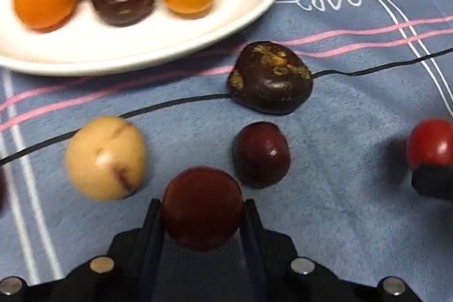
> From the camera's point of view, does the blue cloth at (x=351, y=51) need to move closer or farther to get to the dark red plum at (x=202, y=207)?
Closer.
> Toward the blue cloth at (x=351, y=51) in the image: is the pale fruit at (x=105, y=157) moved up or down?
Up.
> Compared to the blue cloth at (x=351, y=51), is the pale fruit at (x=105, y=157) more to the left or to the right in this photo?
Left.
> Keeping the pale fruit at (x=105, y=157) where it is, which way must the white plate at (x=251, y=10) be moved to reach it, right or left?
Left.
